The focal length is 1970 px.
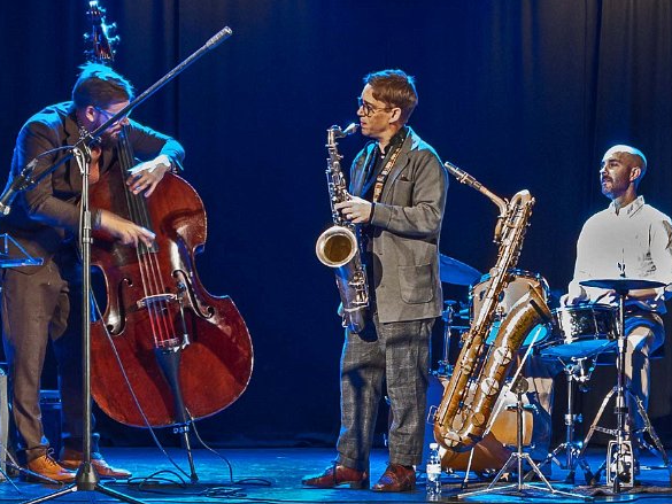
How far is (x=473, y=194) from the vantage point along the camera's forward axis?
12.9 metres

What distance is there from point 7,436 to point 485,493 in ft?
7.16

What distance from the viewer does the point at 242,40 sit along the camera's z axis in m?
12.7

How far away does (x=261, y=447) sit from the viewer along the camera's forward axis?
12.6 meters

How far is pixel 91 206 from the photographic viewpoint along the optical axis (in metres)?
8.38

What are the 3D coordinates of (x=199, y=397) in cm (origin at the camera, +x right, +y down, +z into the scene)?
(-56, 60, 809)

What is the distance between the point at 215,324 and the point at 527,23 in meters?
5.43

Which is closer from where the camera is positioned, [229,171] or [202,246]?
[202,246]

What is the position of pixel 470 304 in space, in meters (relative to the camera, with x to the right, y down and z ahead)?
(0.68, 0.27, 9.89)

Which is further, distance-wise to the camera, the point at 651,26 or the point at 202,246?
the point at 651,26

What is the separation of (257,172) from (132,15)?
1287mm

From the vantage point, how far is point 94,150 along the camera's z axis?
867 cm

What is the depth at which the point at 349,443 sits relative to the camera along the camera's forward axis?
8.65 metres

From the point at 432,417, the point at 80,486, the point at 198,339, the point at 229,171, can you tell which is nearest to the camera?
the point at 80,486

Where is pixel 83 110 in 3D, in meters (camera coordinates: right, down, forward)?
(-1.13, -0.63, 8.78)

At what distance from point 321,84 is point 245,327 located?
4813 mm

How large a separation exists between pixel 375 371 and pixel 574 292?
7.90 feet

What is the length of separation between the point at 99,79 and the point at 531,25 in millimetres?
4990

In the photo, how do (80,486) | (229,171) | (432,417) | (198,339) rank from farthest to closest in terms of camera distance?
(229,171) → (432,417) → (198,339) → (80,486)

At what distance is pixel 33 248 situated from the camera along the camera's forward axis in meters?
8.85

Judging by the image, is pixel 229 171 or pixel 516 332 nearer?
pixel 516 332

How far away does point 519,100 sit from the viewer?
511 inches

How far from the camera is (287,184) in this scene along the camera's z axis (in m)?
12.8
